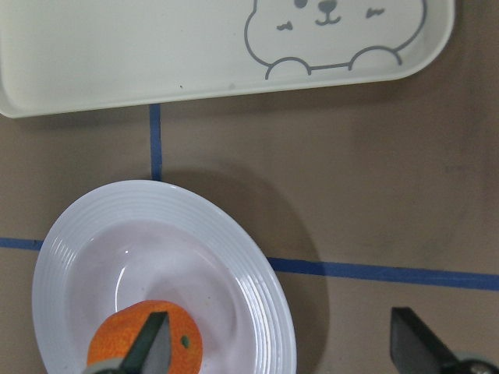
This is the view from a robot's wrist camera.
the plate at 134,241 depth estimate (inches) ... 11
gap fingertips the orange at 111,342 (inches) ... 5
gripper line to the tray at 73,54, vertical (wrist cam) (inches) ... up by 6
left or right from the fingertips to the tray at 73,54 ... left
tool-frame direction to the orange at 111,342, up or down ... down
